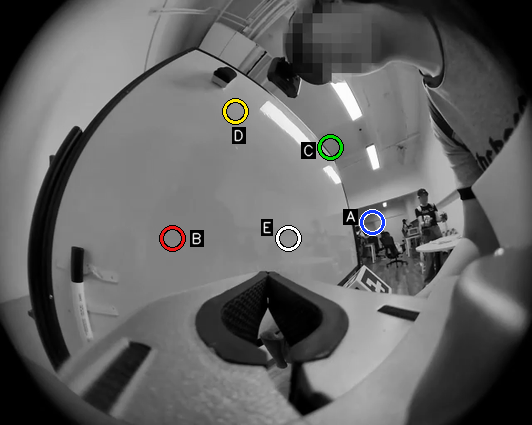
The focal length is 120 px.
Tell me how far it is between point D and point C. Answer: Approximately 347.8 cm
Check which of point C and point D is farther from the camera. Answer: Point C
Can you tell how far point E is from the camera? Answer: Approximately 30.1 cm
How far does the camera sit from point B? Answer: Approximately 14.4 cm
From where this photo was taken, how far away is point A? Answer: Approximately 435.2 cm
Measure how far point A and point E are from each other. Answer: Approximately 607.8 cm
